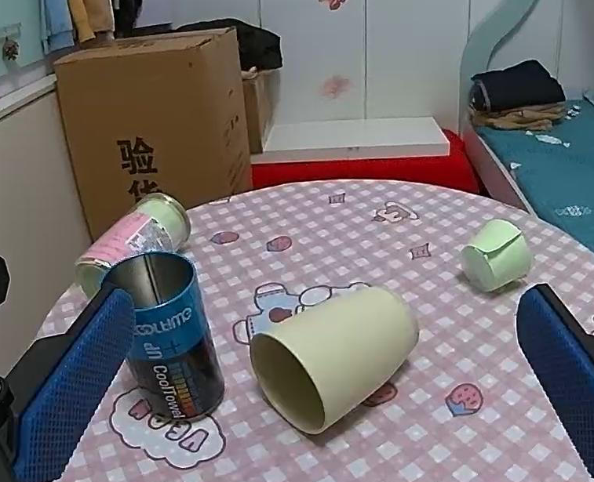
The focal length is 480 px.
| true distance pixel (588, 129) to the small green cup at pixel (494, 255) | 4.7 ft |
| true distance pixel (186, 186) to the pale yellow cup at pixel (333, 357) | 3.4 ft |
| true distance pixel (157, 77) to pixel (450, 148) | 3.3 ft |
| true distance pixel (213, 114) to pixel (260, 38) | 1.8 ft |
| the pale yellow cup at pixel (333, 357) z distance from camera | 1.0 ft |
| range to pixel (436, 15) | 5.3 ft |
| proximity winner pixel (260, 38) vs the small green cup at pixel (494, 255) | the small green cup at pixel (494, 255) |
